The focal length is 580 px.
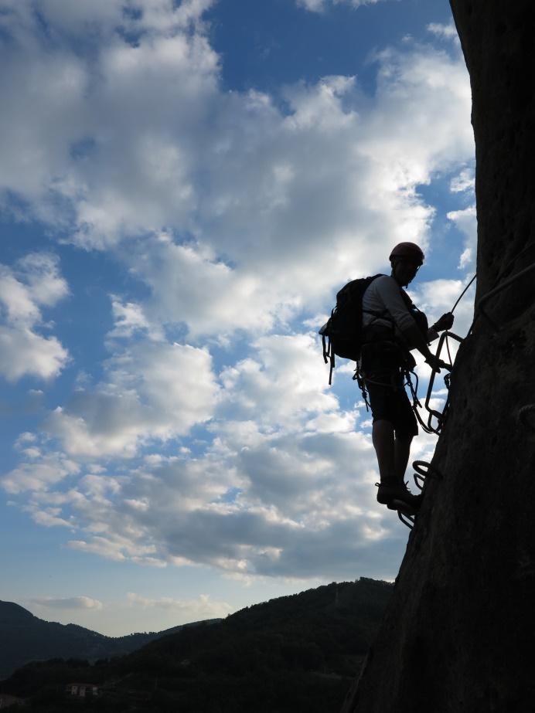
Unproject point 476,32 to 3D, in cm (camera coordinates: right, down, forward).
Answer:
(132, -205, 364)

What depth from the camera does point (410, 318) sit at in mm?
4039

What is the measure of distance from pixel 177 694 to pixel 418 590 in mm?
63131

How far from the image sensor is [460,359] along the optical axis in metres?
3.44

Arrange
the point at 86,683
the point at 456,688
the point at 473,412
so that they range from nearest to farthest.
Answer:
1. the point at 456,688
2. the point at 473,412
3. the point at 86,683

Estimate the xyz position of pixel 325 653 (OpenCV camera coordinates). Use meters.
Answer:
(6.96, 35.39, 68.69)

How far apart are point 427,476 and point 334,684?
66412 millimetres

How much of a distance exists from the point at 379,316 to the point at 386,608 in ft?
6.53

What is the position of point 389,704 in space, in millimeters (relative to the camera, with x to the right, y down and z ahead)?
(616, 1765, 2916)

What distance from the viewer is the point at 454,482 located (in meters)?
2.98

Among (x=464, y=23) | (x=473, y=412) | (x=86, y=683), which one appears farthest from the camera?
(x=86, y=683)

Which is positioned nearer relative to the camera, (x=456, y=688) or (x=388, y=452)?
(x=456, y=688)

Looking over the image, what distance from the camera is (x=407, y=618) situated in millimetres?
3076

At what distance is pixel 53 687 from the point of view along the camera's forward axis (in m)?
62.0

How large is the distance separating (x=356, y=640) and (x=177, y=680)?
2304cm

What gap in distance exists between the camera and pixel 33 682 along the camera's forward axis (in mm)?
71375

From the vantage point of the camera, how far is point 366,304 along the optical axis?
436cm

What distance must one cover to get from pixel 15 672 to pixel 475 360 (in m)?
92.3

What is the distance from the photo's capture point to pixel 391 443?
400 centimetres

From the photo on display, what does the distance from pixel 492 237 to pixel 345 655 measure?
249 feet

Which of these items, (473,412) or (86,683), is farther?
(86,683)

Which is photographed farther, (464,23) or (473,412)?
(464,23)

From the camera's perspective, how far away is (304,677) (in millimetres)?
61344
